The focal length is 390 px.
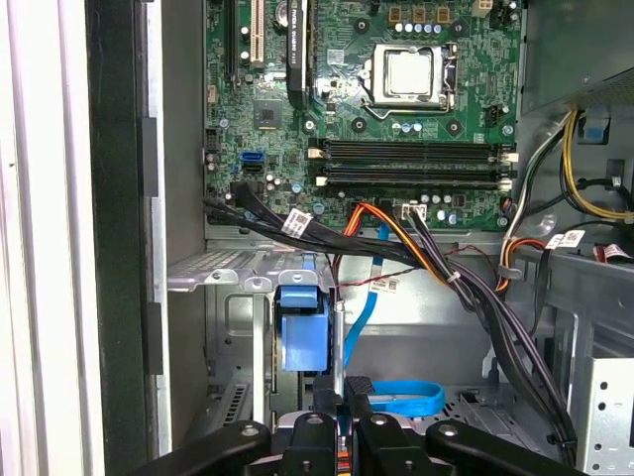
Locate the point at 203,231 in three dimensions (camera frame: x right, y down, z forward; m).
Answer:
(-0.090, -0.010, 0.315)

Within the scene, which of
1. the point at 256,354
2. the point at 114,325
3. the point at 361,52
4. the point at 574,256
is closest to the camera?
the point at 114,325

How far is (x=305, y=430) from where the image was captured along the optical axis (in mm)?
114

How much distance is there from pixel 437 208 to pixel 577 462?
0.187 meters

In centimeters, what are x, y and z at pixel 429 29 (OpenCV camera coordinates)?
(8.8, -16.4, 29.8)

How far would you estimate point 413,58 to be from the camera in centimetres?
30.3

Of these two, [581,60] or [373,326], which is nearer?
[581,60]

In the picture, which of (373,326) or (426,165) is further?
(373,326)

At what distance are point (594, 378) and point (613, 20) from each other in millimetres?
202

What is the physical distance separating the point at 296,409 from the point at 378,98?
9.12 inches

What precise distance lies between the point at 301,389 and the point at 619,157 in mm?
329

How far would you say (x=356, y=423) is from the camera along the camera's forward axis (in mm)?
124

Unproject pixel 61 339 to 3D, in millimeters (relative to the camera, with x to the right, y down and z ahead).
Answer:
(-222, 84, 341)

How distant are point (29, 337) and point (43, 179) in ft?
0.453

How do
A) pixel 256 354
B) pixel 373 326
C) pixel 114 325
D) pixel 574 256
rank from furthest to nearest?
pixel 373 326, pixel 574 256, pixel 256 354, pixel 114 325

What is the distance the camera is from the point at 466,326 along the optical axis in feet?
1.138

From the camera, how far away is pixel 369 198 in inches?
12.18

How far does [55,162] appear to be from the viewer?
1.071 ft

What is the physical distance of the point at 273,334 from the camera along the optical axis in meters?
0.185

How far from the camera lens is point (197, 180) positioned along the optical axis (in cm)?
29.0

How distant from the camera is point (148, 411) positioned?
0.168m

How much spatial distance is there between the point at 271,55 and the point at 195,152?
98 millimetres
